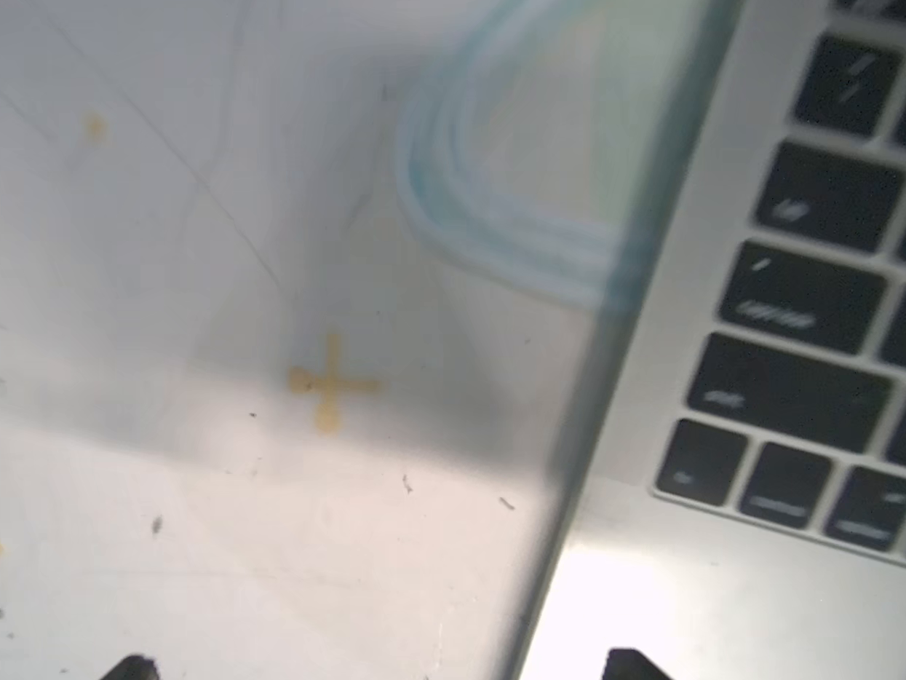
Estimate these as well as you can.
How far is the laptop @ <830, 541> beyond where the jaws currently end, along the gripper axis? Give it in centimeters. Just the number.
2.2
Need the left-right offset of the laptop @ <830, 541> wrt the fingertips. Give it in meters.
right 0.103
